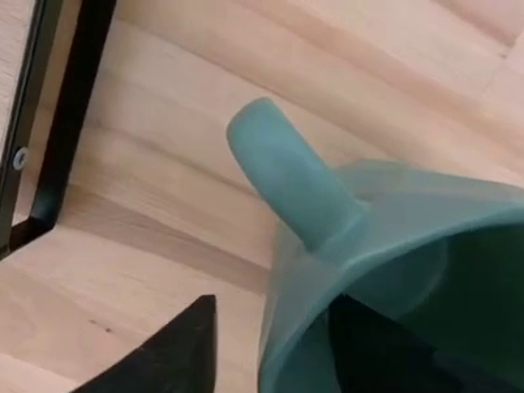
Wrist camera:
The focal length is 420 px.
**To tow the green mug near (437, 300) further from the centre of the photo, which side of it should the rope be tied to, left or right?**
right

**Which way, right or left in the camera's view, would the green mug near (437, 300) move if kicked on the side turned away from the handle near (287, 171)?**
left

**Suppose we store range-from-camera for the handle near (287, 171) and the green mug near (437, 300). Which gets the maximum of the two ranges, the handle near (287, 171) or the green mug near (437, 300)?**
the green mug

